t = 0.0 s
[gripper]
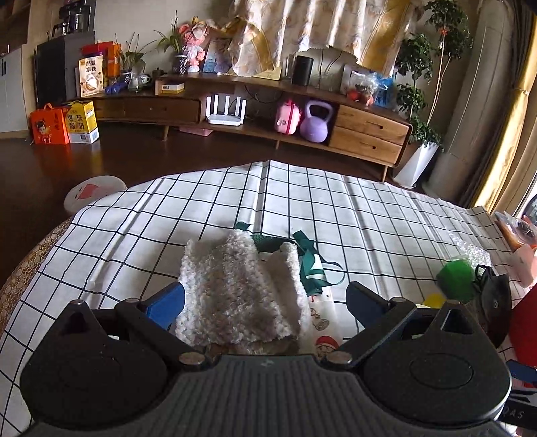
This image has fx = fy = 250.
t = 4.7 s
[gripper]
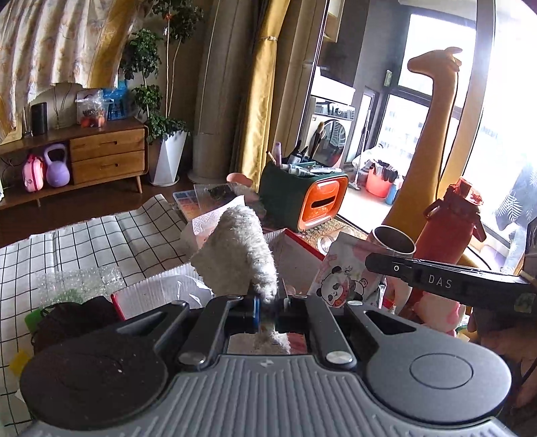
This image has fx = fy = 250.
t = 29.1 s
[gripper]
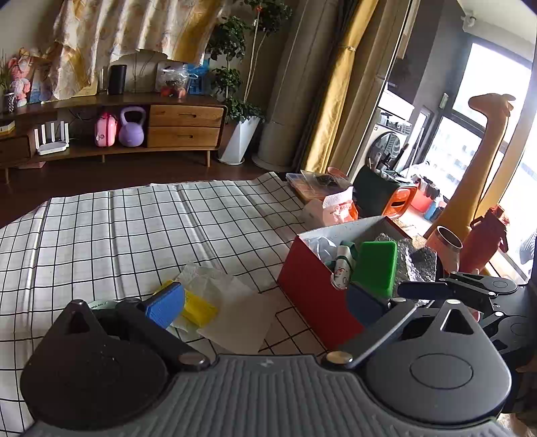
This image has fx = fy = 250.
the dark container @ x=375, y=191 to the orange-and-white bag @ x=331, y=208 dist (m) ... 0.2
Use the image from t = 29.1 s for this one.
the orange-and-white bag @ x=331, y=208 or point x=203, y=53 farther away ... point x=203, y=53
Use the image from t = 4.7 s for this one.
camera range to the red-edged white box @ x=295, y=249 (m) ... 0.4
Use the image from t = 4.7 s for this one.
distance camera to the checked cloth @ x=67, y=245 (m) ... 0.4
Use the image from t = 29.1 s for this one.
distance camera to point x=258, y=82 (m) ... 1.7
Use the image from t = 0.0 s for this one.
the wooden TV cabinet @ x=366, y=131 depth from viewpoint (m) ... 1.5
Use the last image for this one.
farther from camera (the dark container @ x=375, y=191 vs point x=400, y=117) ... point x=400, y=117
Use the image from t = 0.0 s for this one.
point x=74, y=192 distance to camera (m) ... 0.8
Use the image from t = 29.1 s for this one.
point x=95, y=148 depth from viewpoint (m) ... 1.3
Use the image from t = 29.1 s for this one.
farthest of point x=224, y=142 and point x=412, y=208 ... point x=412, y=208
